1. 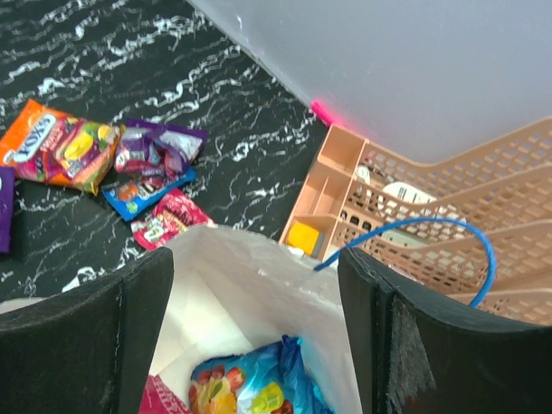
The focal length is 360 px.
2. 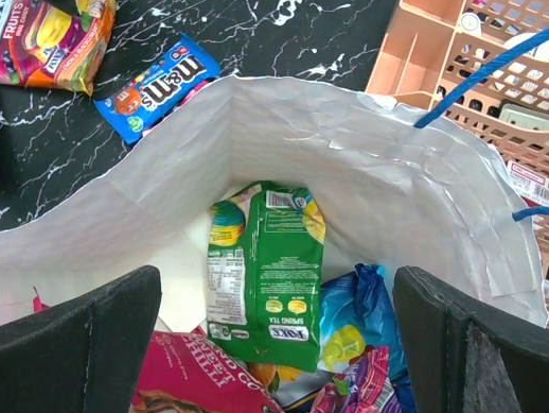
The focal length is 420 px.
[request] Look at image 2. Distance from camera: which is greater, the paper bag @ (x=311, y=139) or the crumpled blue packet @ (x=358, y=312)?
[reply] The crumpled blue packet.
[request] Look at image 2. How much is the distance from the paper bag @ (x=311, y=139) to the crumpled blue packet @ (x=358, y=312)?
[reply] ~17.7 centimetres.
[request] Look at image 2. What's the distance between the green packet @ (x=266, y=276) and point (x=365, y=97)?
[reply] ~22.3 centimetres.
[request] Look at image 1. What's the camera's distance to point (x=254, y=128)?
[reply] ~66.5 centimetres.
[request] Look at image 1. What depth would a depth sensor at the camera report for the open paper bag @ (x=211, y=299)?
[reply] ~50.6 centimetres.
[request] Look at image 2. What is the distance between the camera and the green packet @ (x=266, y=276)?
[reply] ~38.5 centimetres.
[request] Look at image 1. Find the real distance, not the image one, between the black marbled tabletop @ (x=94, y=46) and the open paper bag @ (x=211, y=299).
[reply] ~52.4 centimetres.
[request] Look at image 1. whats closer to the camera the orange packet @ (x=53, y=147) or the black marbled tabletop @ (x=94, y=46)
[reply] The orange packet.
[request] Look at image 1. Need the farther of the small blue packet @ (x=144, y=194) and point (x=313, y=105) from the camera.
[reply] Point (x=313, y=105).
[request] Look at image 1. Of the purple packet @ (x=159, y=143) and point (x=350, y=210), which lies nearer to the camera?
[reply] The purple packet @ (x=159, y=143).
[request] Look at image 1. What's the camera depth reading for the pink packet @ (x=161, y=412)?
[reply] ~34.2 centimetres.
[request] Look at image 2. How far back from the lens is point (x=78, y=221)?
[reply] ~20.8 centimetres.
